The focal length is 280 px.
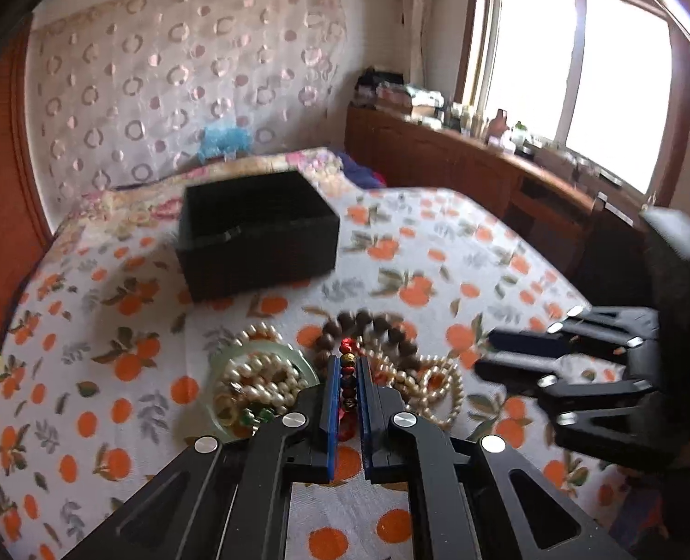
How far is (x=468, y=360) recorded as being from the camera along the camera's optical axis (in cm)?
19.7

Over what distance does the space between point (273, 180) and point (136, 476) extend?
0.980 feet

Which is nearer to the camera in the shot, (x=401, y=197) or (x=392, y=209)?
(x=392, y=209)

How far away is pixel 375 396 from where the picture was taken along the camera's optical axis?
0.088 m

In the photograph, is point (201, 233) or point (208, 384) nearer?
point (208, 384)

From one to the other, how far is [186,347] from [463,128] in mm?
1886

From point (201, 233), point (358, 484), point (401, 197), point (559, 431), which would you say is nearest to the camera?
point (559, 431)

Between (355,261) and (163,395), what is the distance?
0.662 ft

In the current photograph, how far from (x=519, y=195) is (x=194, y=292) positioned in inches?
52.63

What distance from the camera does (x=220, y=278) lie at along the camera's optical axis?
20.5 cm

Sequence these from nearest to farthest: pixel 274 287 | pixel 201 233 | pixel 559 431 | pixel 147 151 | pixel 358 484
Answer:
pixel 559 431 < pixel 358 484 < pixel 274 287 < pixel 201 233 < pixel 147 151

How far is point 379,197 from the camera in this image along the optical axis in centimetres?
39.2

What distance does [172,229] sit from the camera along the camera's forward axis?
0.290 metres

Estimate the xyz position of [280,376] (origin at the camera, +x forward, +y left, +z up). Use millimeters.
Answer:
(166, 40, -60)

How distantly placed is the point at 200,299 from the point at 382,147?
1901 mm

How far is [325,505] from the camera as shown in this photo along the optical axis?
11.5 cm

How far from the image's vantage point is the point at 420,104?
1.501 m

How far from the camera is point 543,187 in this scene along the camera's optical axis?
1.021 m

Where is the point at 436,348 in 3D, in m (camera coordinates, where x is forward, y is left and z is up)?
(0.203, -0.070, -0.052)

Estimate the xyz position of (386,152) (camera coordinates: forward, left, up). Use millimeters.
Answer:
(1802, -278, 879)

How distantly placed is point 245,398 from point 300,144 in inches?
85.75

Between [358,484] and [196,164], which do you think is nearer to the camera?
[358,484]

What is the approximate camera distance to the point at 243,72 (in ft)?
4.830
